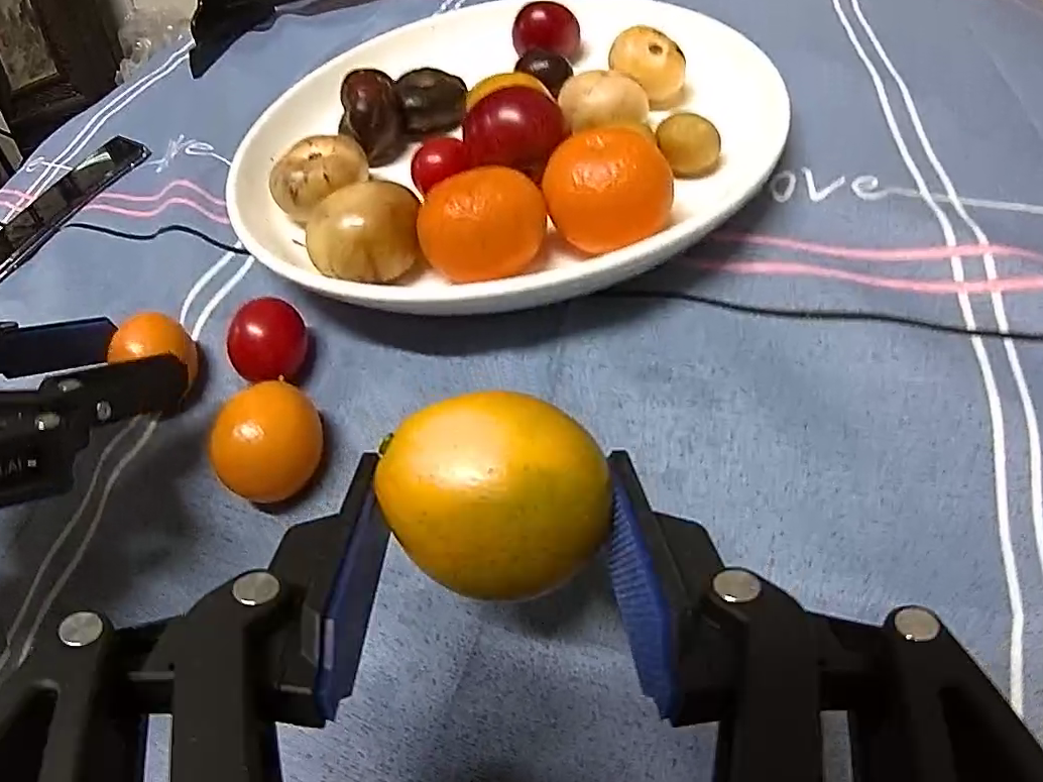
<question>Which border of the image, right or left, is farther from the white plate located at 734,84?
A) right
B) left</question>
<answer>B</answer>
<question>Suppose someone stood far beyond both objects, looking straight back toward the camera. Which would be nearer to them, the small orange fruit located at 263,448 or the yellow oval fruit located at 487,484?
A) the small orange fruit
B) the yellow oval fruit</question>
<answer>A</answer>
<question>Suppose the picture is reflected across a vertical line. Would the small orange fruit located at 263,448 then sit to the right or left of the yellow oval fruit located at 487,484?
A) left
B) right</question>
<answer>B</answer>
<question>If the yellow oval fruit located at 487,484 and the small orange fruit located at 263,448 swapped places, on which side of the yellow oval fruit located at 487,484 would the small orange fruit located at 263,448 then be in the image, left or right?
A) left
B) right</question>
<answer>B</answer>
